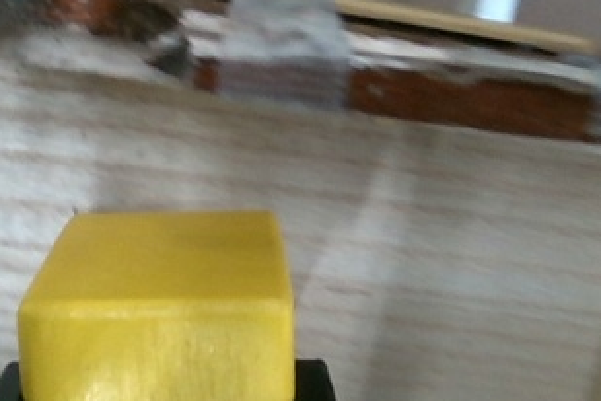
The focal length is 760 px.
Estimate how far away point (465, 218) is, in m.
0.18
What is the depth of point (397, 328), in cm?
19.3
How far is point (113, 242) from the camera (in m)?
0.16
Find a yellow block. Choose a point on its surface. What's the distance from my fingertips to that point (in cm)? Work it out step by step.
Where the fingertips would meet: pixel (165, 396), depth ≈ 16.4 cm
Yellow block: pixel (156, 314), depth ≈ 13.3 cm
Forward = object depth - fingertip depth = 13.3 - 16.4 = -3.1 cm
Right of the fingertips ≈ 0.1 cm
Down from the fingertips ≈ -2.6 cm
Total distance = sqrt(forward^2 + right^2 + down^2) = sqrt((-3.1)^2 + 0.1^2 + (-2.6)^2) = 4.0 cm
